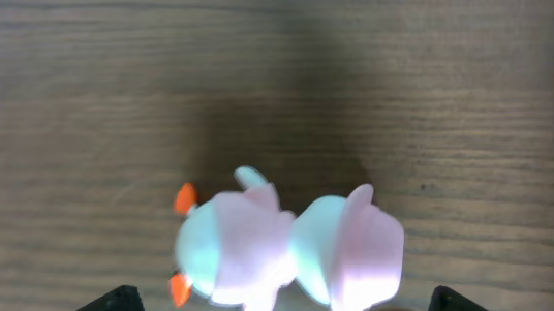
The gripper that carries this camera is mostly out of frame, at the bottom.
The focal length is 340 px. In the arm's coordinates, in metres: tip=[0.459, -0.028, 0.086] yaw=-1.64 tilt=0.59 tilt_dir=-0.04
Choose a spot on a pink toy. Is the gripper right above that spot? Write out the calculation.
Pink toy: pixel (247, 247)
Spot straight below the gripper: (278, 278)
Error right in the picture ≈ -0.013 m
Error up in the picture ≈ 0.014 m
Picture right, in the arm's axes = (cos(yaw), sin(yaw)) = (cos(-1.64), sin(-1.64)) = (-0.069, -0.998)
Picture up, in the arm's axes = (-sin(yaw), cos(yaw)) = (0.998, -0.069)
Move = error right × picture right + error up × picture up = -0.013 × (-0.069, -0.998) + 0.014 × (0.998, -0.069) = (0.015, 0.012) m
New position = tip + move = (0.459, -0.028) + (0.015, 0.012) = (0.474, -0.016) m
Length of the move = √(0.015² + 0.012²) = 0.019 m
Lined up (within 0.02 m)? 0.019 < 0.02, so yes
